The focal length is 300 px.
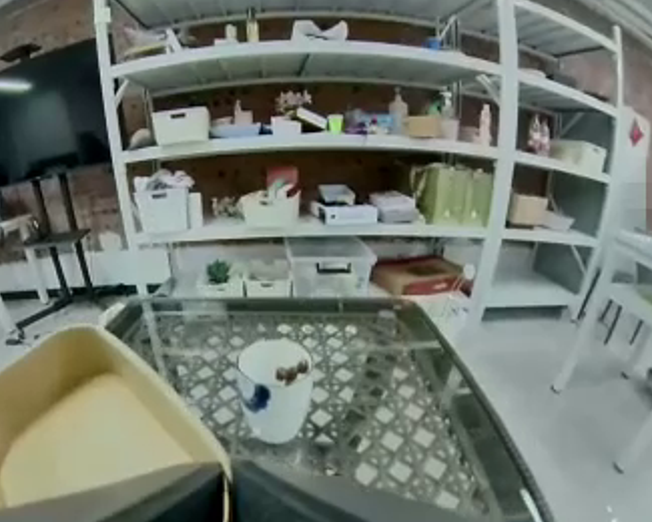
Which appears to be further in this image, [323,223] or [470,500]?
[323,223]

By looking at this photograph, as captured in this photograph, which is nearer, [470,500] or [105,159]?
[470,500]

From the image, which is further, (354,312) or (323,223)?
(323,223)

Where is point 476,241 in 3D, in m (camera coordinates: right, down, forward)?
(1.151, -0.162, 2.381)

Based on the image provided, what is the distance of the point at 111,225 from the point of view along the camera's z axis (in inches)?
75.04

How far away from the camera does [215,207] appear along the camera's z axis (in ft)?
5.702

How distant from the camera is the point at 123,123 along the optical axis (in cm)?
128.7

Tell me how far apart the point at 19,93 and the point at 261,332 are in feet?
6.571

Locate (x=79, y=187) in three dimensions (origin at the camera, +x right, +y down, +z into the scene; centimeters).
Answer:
(-176.9, -63.2, 176.1)

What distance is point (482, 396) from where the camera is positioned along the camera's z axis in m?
0.393

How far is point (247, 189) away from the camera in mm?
1991

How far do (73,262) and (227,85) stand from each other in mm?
1795

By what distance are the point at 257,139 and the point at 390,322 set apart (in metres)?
1.117

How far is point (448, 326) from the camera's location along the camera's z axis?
1.602 m

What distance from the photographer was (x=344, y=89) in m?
1.922

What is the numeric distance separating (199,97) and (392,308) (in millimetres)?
1849

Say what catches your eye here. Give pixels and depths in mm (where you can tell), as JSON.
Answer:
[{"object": "container", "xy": [77, 428]}, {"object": "cup", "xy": [273, 390], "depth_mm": 250}]

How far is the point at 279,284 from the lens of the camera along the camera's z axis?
1.585 m
